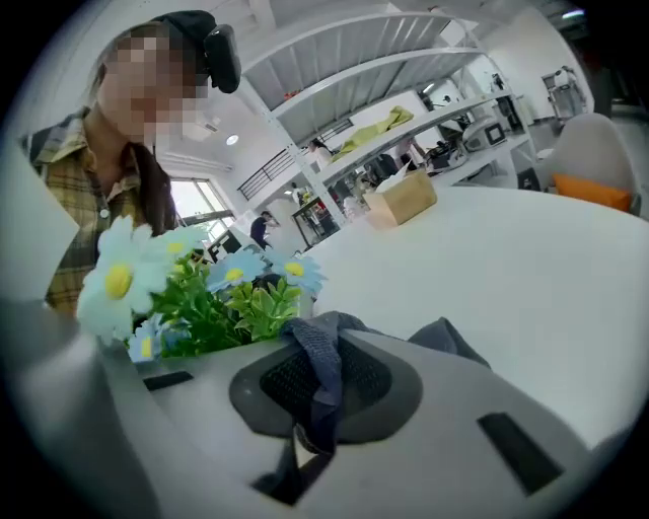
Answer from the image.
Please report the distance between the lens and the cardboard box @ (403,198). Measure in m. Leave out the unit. 0.30
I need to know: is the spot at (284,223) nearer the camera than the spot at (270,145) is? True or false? True
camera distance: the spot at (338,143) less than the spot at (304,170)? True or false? False
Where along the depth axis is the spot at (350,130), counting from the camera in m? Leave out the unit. 6.00
